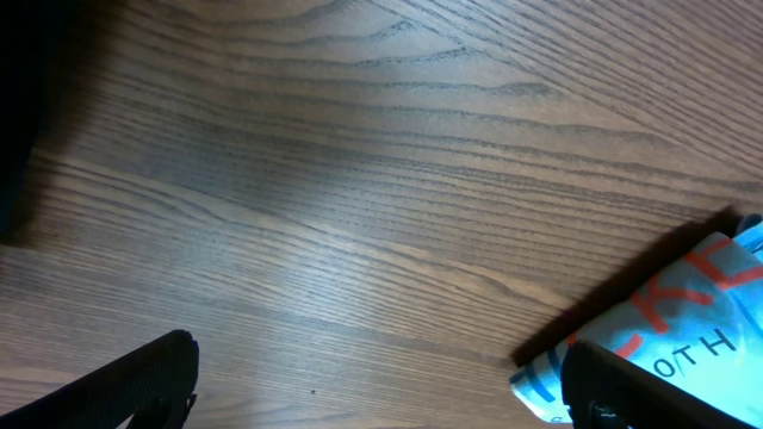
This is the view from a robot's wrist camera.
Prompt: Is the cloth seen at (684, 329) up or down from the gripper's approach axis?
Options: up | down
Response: down

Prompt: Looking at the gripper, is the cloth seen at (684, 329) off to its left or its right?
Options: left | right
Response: right

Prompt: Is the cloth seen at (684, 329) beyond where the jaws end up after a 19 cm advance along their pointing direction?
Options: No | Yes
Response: No

